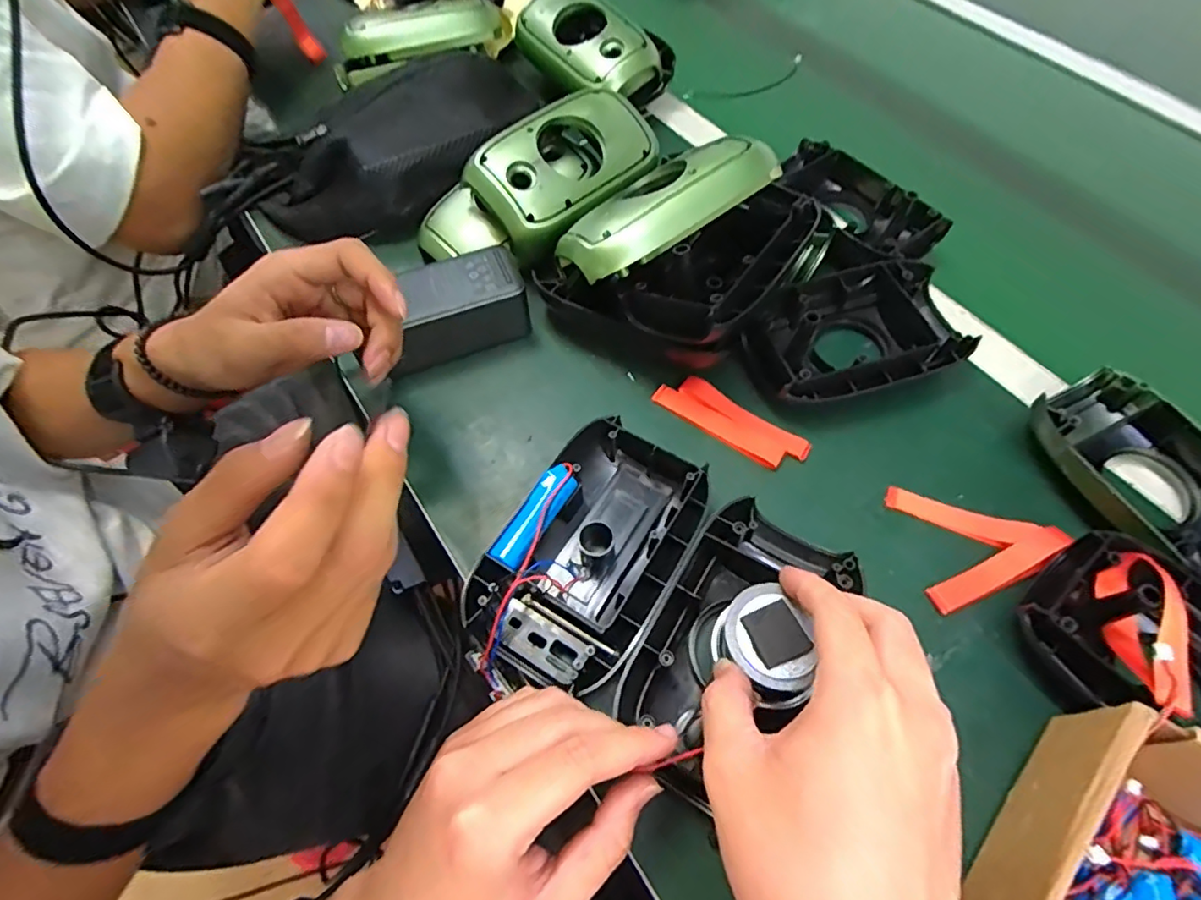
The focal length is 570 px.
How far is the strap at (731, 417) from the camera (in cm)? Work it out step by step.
Edges: (671, 387), (796, 460)
Physical size ≈ 10.3 cm
Size in the image = sqrt((796 - 671)^2 + (460 - 387)^2) = 145 px
Depth = focal length * physical size / size in the image = 570 * 10.3 / 145 = 40.5 cm
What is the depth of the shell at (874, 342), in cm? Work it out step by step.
Edges: (770, 396), (978, 337)
Physical size ≈ 16.1 cm
Size in the image = sqrt((978 - 770)^2 + (396 - 337)^2) = 216 px
Depth = focal length * physical size / size in the image = 570 * 16.1 / 216 = 42.5 cm
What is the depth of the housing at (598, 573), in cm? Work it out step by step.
Edges: (655, 445), (511, 687)
Physical size ≈ 16.6 cm
Size in the image = sqrt((655 - 511)^2 + (687 - 445)^2) = 282 px
Depth = focal length * physical size / size in the image = 570 * 16.6 / 282 = 33.6 cm
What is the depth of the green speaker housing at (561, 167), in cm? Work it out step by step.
Edges: (492, 216), (633, 107)
Physical size ≈ 14.2 cm
Size in the image = sqrt((633 - 492)^2 + (216 - 107)^2) = 178 px
Depth = focal length * physical size / size in the image = 570 * 14.2 / 178 = 45.5 cm
